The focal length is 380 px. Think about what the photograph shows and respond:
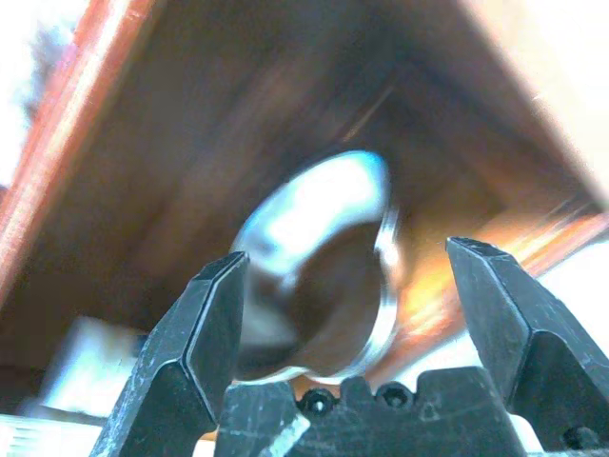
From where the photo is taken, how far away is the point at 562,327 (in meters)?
0.067

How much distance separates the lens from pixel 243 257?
113 mm

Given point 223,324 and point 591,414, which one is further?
point 223,324

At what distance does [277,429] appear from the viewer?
0.059m

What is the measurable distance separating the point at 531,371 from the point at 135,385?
0.243ft

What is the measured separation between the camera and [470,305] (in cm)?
9.8

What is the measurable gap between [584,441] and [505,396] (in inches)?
0.78

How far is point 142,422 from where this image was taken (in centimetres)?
6.1

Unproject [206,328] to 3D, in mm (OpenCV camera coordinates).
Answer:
(-20, 21, 77)

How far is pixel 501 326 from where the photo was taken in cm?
7.7

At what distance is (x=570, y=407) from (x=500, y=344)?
0.017 meters

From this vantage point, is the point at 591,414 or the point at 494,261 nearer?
the point at 591,414

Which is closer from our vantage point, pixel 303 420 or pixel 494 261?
pixel 303 420

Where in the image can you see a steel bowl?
(324,257)

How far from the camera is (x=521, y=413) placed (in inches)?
2.96

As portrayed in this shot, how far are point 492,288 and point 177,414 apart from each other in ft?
0.231

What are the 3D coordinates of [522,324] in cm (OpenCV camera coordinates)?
(4.2, 1.8, 6.9)

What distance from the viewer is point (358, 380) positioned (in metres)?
0.067
